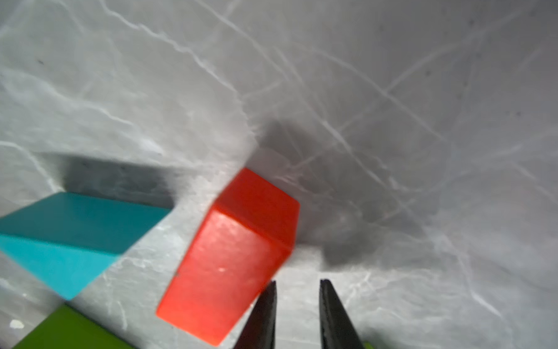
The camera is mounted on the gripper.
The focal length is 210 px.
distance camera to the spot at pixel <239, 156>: 8.9cm
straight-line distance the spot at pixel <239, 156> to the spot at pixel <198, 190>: 2.6cm
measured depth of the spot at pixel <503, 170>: 7.6cm
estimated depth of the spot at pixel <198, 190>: 9.7cm
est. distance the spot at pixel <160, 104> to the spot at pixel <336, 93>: 6.9cm
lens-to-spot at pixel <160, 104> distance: 8.6cm
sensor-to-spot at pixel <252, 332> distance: 7.0cm
